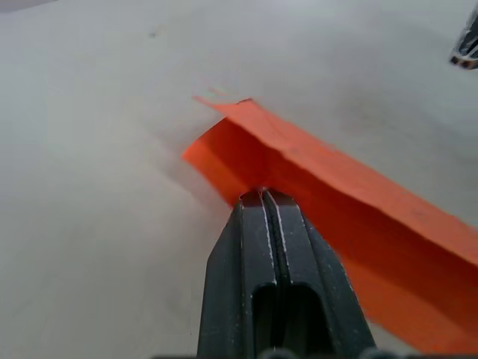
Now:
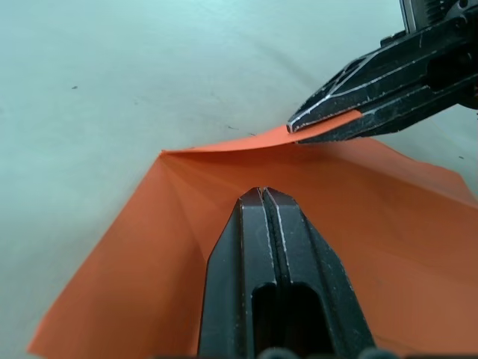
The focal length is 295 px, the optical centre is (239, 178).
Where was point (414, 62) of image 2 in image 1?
out of view
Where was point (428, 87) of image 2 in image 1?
out of view
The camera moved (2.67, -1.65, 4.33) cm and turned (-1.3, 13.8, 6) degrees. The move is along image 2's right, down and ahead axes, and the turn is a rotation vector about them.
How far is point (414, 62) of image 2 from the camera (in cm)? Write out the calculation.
Match in image 1: out of view, so can't triangulate
Estimated depth ≈ 10.3 cm
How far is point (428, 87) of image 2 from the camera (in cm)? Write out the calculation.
Match in image 1: out of view, so can't triangulate
Estimated depth ≈ 10.6 cm
